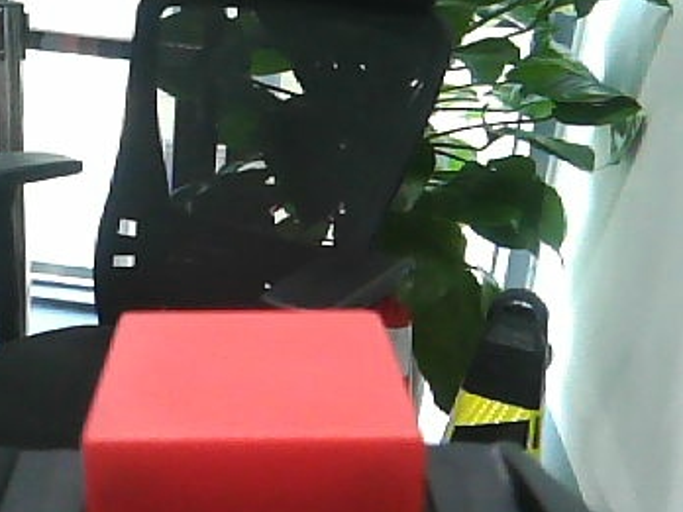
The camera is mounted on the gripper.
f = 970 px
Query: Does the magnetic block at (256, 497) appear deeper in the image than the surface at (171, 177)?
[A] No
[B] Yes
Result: [A]
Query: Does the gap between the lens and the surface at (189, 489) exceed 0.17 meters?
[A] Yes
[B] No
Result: [B]
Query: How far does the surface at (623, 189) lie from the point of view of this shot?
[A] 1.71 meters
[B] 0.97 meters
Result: [A]
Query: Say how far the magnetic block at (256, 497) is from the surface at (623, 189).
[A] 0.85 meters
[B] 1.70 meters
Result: [B]
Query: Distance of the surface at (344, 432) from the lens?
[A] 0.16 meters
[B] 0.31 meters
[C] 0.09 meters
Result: [C]
